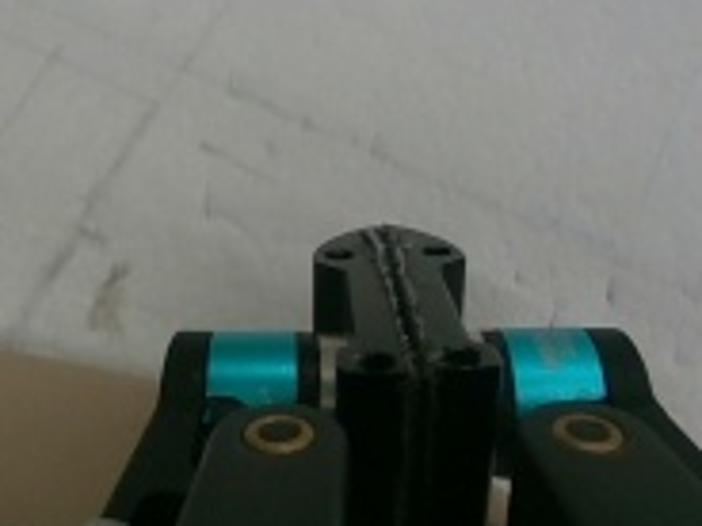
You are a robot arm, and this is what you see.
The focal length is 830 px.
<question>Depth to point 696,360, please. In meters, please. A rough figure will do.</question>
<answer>0.12 meters or so.</answer>
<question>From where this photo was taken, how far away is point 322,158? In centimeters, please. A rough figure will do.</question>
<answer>Its depth is about 13 centimeters.</answer>
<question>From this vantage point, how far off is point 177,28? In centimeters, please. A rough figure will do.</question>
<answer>That's 14 centimeters.</answer>
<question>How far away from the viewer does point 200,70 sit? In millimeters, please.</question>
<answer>Depth: 134 millimeters.</answer>
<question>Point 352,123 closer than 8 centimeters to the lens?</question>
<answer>Nope</answer>
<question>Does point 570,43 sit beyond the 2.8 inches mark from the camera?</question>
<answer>Yep</answer>
